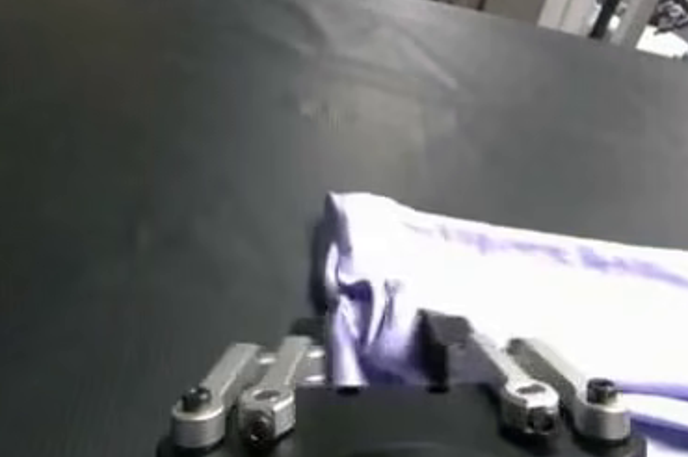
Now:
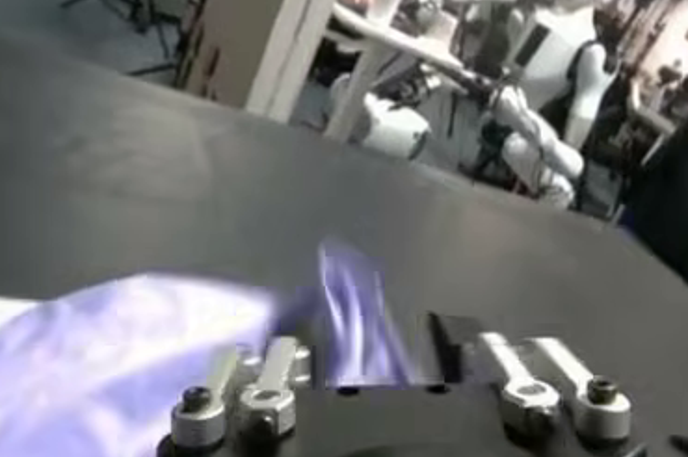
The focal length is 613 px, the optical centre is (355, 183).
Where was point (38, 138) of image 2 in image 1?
[503, 87]
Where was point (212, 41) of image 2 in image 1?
out of view
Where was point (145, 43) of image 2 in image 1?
out of view
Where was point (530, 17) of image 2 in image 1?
out of view
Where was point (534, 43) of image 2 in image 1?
out of view
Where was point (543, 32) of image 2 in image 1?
out of view
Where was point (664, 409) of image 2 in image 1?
out of view
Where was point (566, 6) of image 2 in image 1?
out of view
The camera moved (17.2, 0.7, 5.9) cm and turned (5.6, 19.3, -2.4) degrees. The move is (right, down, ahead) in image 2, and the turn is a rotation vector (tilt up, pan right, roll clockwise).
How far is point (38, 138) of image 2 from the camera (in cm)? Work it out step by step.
Same point in image 1: (503, 87)
Lens distortion: small
With the camera's turn undone = (503, 87) rotated by (-5.6, -19.3, 2.4) degrees = (296, 151)
Parallax in x = 296 - 38 = 258 px
Pixels from centre = 296 - 355 = -59 px
Depth = (focal length * move right - pixels from centre * move ahead) / parallax = (613 * 17.2 - (-59) * 5.9) / 258 = (10543.6 - (-348.1)) / 258 = 10891.7 / 258 = 42.2 cm
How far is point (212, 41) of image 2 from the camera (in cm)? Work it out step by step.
Same point in image 1: out of view, so can't triangulate
Estimated depth: about 171.3 cm
